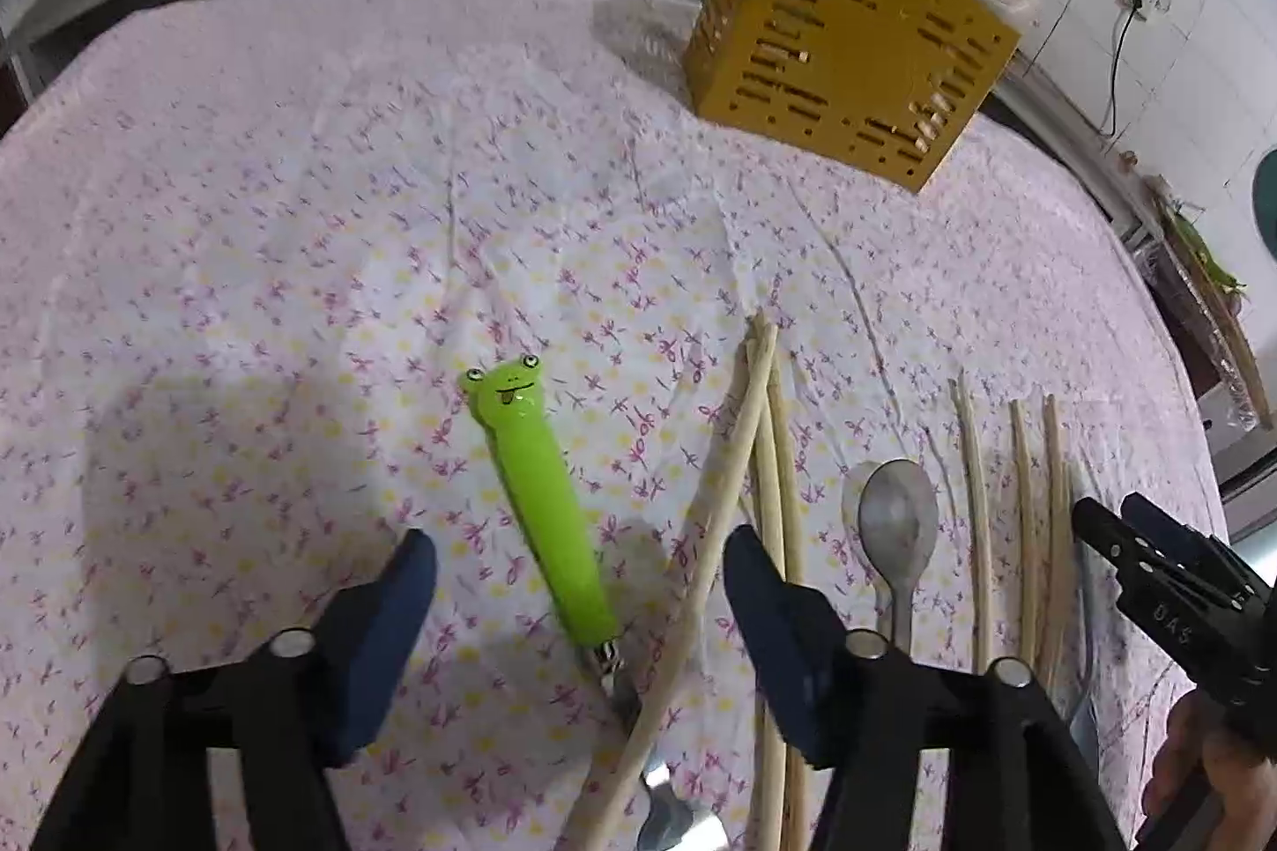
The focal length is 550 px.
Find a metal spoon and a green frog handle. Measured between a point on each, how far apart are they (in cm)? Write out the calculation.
Metal spoon: at (895, 519), depth ≈ 15.3 cm
Green frog handle: at (547, 497), depth ≈ 14.1 cm
Difference across the image ≈ 11.2 cm
Depth difference = 15.3 - 14.1 = 1.2 cm
Distance = sqrt(difference across the image^2 + depth difference^2) = sqrt(11.2^2 + 1.2^2) = 11.3 cm
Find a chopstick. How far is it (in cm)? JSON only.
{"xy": [734, 475], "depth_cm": 15.9}
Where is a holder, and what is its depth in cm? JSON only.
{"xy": [842, 43], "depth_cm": 19.9}
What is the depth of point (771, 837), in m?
0.107
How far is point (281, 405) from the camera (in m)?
0.142
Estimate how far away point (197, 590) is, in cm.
11.3
